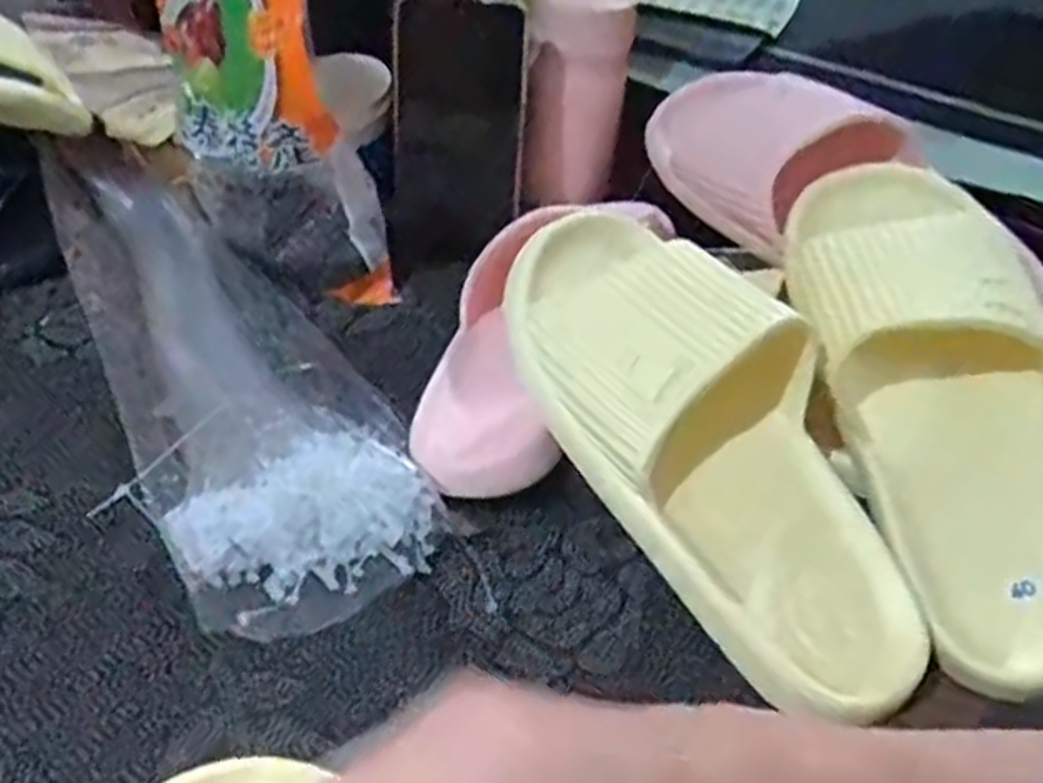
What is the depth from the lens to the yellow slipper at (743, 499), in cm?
44.0
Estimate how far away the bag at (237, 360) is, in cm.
54.7
